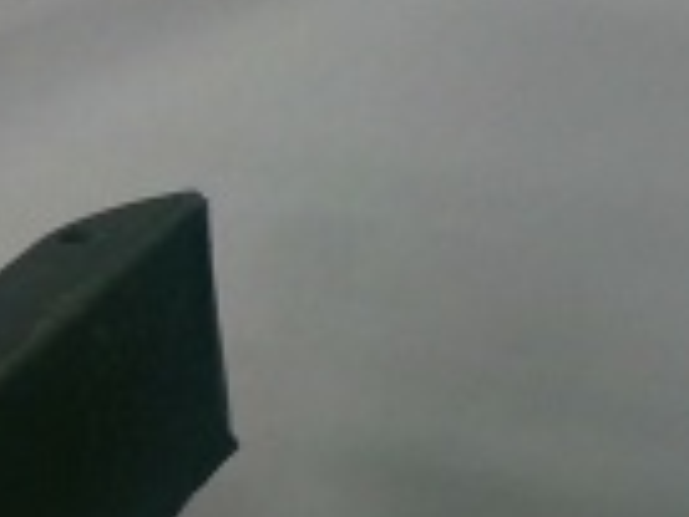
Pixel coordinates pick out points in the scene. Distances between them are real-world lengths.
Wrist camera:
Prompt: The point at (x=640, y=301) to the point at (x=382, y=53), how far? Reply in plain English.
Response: As the crow flies, the point at (x=640, y=301) to the point at (x=382, y=53) is 0.045 m.

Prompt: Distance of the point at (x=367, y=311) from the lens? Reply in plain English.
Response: Seen from the camera, the point at (x=367, y=311) lies at a depth of 0.124 m.

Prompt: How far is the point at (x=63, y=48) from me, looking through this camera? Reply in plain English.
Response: The camera depth at the point at (x=63, y=48) is 0.150 m.

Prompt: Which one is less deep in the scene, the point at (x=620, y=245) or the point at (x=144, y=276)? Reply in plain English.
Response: Between the point at (x=620, y=245) and the point at (x=144, y=276), the lens is nearest to the point at (x=144, y=276).

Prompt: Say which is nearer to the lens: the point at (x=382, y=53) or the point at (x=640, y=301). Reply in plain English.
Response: In this photo, of the point at (x=382, y=53) and the point at (x=640, y=301), the one closer to the camera is the point at (x=640, y=301).

